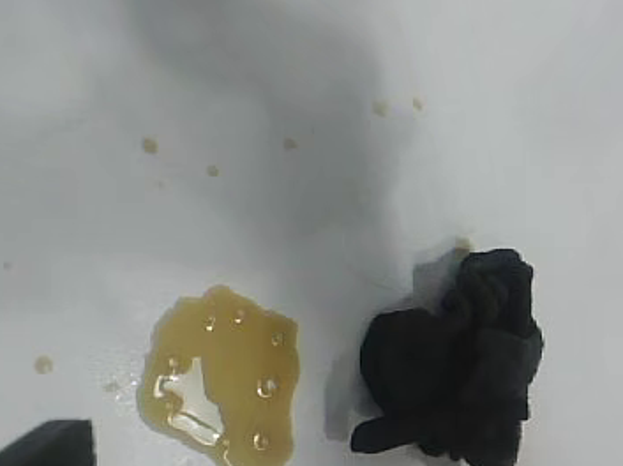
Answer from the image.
Q: the camera and the stain near <251, 366> less than 230 mm apart?
(A) Yes
(B) No
A: B
Q: Kindly provide the distance between the stain near <251, 366> and the spot at pixel <119, 223>.
(A) 146 mm
(B) 70 mm
(C) 101 mm
(D) 211 mm
A: B
Q: How far away from the viewer does the spot at pixel <466, 413> sit?
(A) 357 mm
(B) 123 mm
(C) 210 mm
A: A
Q: What's the 3D distance the spot at pixel <295, 18> to the spot at pixel <367, 403>?
(A) 48 mm
(B) 86 mm
(C) 156 mm
A: C
Q: How far is the spot at pixel <119, 223> from me, looking through this camera?
(A) 110 mm
(B) 502 mm
(C) 302 mm
(D) 182 mm
A: C
Q: Are the camera and the spot at pixel <295, 18> separated by more than 800 mm?
(A) No
(B) Yes
A: A
Q: I need to know: is the spot at pixel <277, 108> over 100 mm from the camera?
(A) No
(B) Yes
A: B
Q: Farther one, the spot at pixel <574, 140> or the spot at pixel <367, 403>?
(A) the spot at pixel <574, 140>
(B) the spot at pixel <367, 403>
A: A
